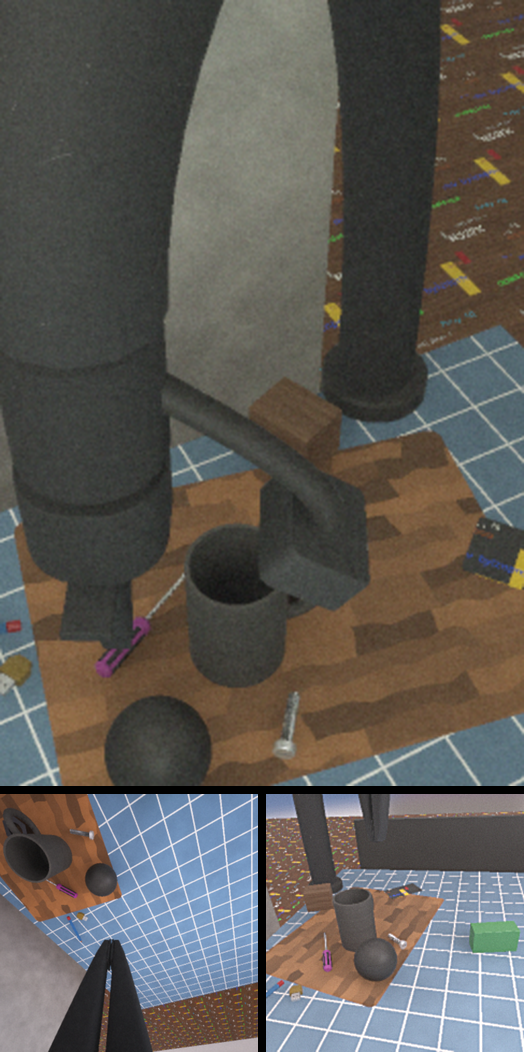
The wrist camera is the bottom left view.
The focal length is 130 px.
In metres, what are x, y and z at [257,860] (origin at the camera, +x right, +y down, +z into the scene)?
(0.276, -0.136, 0.288)

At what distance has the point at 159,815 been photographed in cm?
24.1

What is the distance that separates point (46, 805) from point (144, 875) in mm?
222

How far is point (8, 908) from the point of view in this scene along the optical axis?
624mm

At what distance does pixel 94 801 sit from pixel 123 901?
7.84 inches

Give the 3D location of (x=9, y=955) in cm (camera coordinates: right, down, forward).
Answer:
(-52.3, 14.3, 54.9)

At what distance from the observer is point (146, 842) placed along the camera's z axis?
264 millimetres

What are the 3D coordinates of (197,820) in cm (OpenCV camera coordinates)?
(12.8, -19.3, 24.7)

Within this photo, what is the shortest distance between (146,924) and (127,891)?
0.11 meters

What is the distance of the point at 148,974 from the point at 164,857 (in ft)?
1.35

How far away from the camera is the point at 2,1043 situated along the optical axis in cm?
43.0

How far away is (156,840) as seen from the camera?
0.862ft

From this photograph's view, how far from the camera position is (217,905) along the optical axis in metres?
0.35

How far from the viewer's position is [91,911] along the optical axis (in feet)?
1.14

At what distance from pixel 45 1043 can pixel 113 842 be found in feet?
2.65

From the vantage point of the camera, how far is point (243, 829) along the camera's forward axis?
257 mm

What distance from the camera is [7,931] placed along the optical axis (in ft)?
1.90
